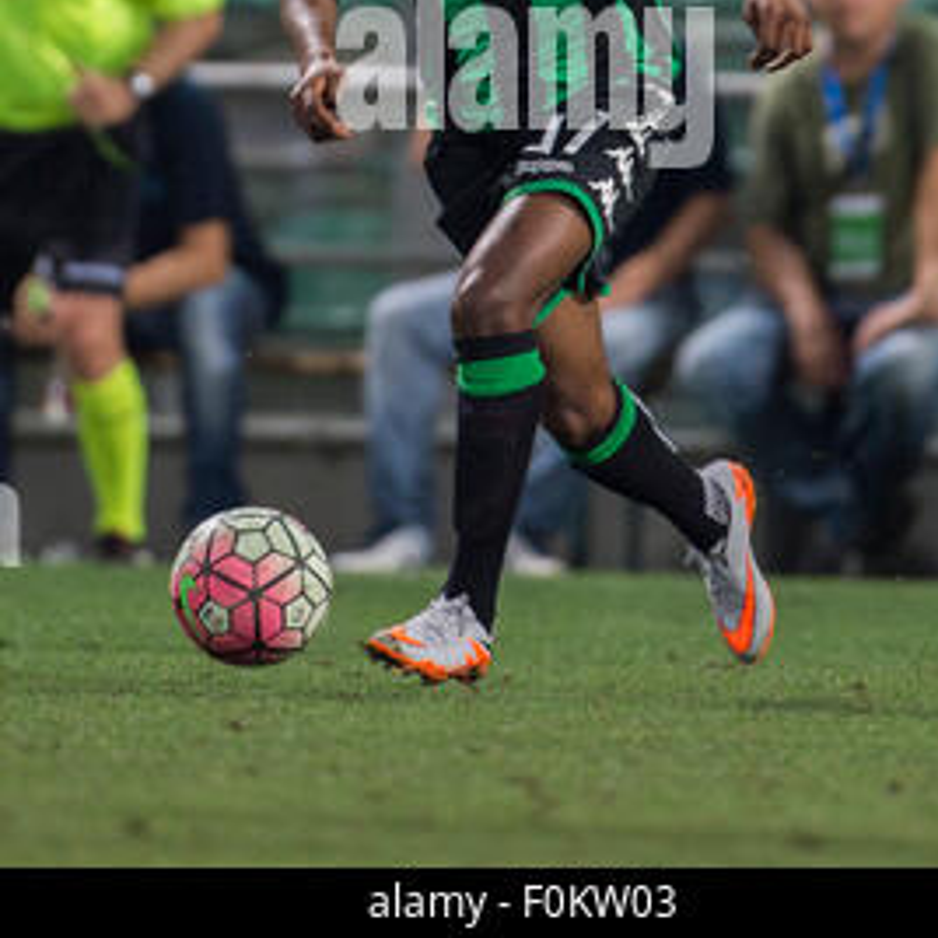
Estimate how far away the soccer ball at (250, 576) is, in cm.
1071.9
